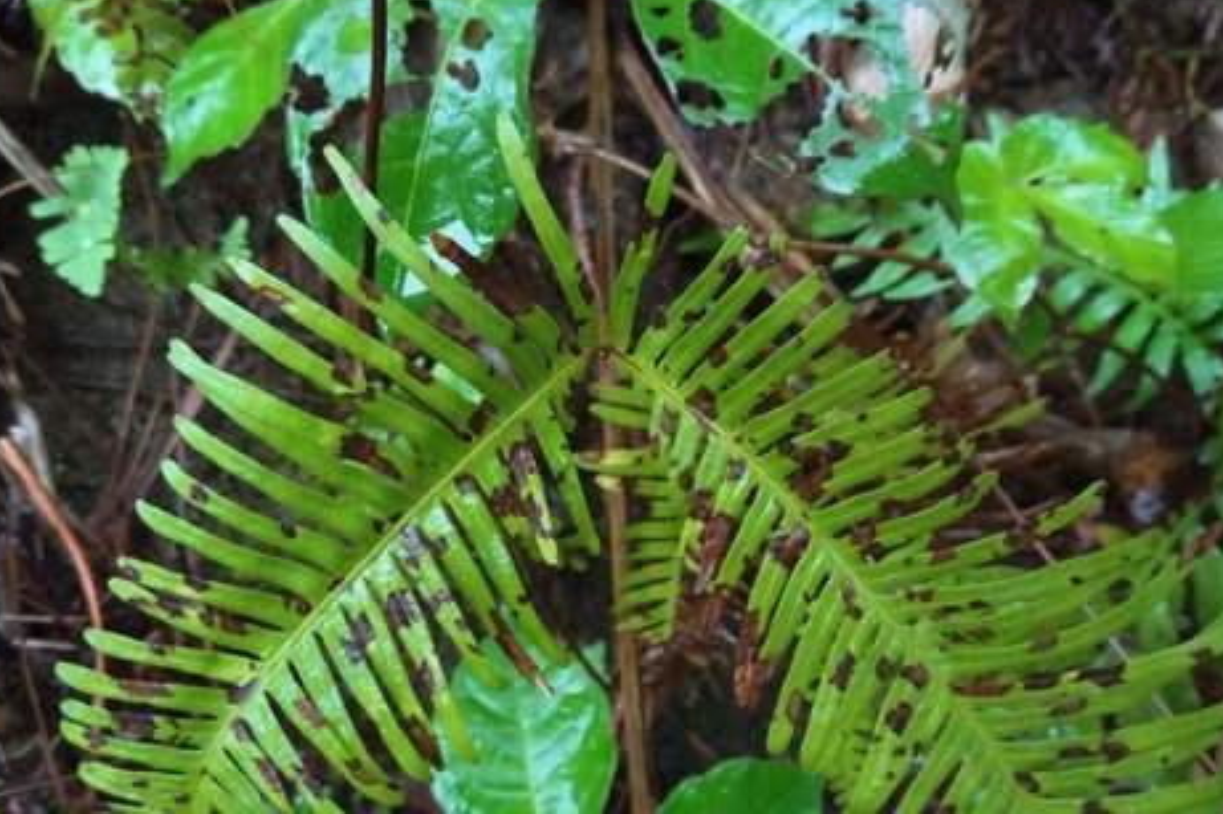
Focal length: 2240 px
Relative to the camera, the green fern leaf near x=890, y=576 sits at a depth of 59.5 cm.
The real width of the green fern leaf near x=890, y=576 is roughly 9.3 cm.
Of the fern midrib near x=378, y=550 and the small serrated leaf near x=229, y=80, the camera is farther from the small serrated leaf.
